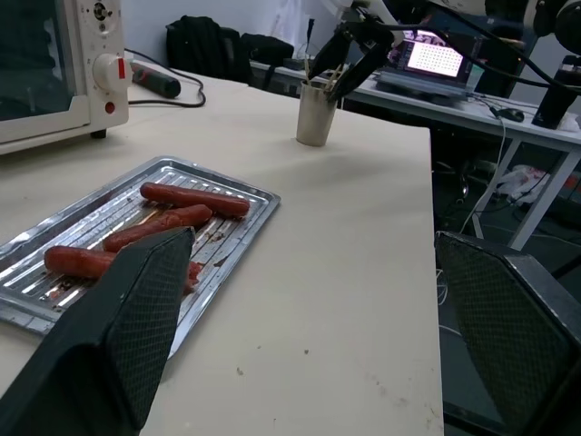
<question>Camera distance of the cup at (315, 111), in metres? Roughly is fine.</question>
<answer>Looks like 0.51 m.</answer>
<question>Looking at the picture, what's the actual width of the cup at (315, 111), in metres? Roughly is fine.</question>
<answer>Somewhere near 0.05 m.</answer>
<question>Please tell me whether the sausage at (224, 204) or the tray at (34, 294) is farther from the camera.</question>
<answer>Probably the sausage.</answer>
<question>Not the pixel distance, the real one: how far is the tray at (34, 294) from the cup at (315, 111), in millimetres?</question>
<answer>403 mm</answer>
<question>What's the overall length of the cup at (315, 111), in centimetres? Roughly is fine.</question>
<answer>I'd put the cup at (315, 111) at 9 cm.</answer>
